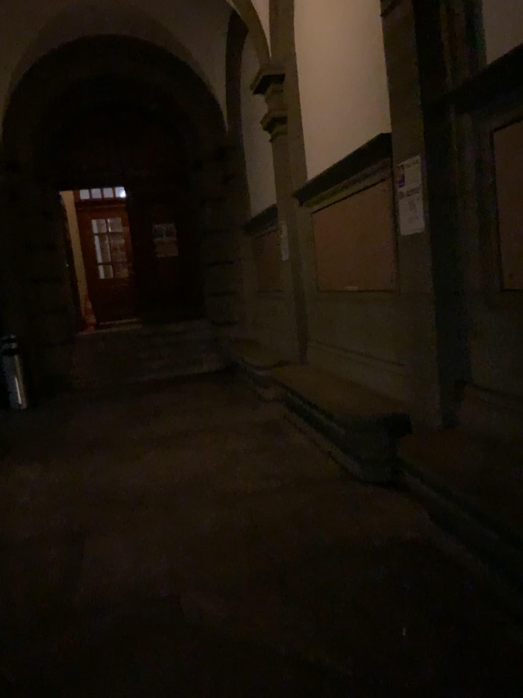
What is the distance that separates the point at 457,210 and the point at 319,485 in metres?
1.98

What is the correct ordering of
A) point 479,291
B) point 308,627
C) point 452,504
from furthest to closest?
point 479,291 → point 452,504 → point 308,627

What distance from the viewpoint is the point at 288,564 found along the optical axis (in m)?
2.91

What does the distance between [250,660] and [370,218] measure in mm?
3164

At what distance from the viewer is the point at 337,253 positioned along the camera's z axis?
4.90 m

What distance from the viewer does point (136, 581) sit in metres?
2.91

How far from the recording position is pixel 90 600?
279cm

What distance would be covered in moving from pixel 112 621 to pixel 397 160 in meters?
2.85

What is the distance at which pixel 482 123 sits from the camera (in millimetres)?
2820

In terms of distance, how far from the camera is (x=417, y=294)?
363 cm

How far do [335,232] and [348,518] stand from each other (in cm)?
246

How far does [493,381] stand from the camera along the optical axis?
2.98 meters

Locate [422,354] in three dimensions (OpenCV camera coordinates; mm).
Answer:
(1015, 82, 3650)

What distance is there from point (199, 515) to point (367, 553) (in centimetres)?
116

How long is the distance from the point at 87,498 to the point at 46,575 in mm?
1091

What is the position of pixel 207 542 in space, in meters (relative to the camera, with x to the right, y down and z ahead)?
(-0.30, 1.12, 3.25)

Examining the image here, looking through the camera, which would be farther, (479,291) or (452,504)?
(479,291)

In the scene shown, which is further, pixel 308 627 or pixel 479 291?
pixel 479 291

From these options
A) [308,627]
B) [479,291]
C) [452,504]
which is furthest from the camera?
[479,291]

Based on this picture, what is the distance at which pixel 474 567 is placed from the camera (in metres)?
2.66

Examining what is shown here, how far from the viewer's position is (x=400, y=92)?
328 centimetres

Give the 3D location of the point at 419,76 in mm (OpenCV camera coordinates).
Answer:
(860, -1430, 3145)
